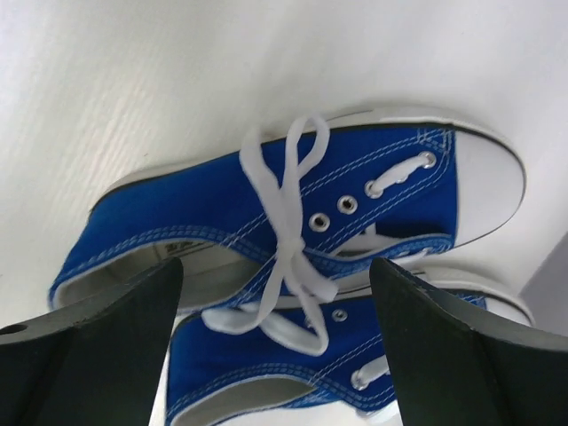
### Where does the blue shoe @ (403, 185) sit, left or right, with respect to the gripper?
right

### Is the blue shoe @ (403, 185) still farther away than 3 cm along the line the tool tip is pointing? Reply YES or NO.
YES

